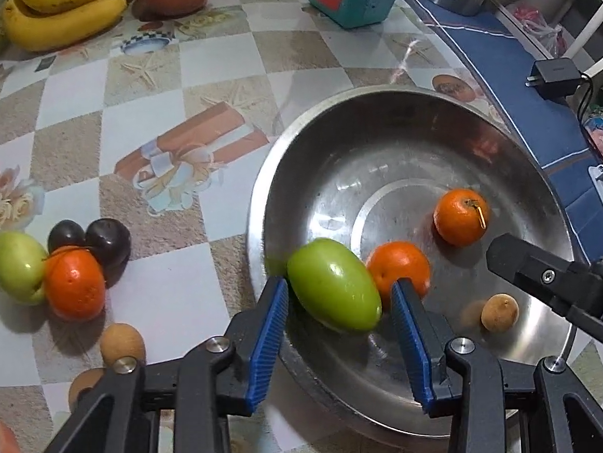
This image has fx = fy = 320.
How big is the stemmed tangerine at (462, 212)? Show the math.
Real span: about 3.8 cm
Endpoints: (447, 244), (474, 190)
Apparent span = sqrt((474 - 447)^2 + (244 - 190)^2) = 60 px
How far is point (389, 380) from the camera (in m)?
0.156
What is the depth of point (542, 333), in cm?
17.7
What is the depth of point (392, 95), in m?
0.213
